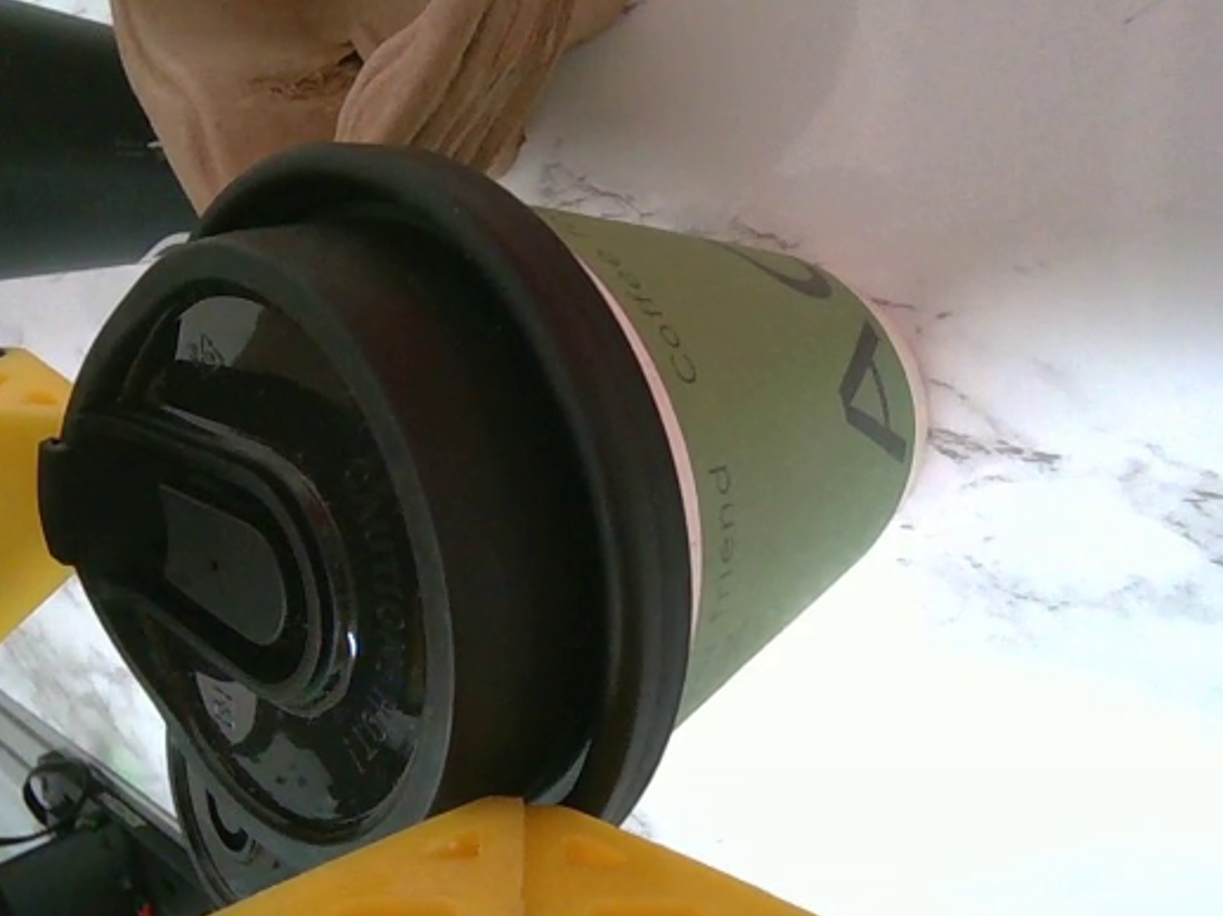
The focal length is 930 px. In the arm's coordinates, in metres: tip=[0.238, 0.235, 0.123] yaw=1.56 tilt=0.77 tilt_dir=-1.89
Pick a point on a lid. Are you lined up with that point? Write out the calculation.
Lid: at (353, 555)
Going straight down, the gripper lands at: (935, 588)
Gap right in the picture: about -0.011 m
Gap up in the picture: about 0.031 m
Picture right, in the arm's axes = (cos(yaw), sin(yaw)) = (cos(1.56), sin(1.56)) = (0.011, 1.000)
Picture up, in the arm's axes = (-sin(yaw), cos(yaw)) = (-1.000, 0.011)
Move = gap right * picture right + gap up * picture up = -0.011 * (0.011, 1.000) + 0.031 * (-1.000, 0.011) = (-0.031, -0.011) m
Goal = tip + move = (0.238, 0.235) + (-0.031, -0.011) = (0.207, 0.224) m
Distance to move = sqrt((-0.031)^2 + (-0.011)^2) = 0.033 m
Lined up (within 0.02 m)? 0.033 >= 0.02, so no
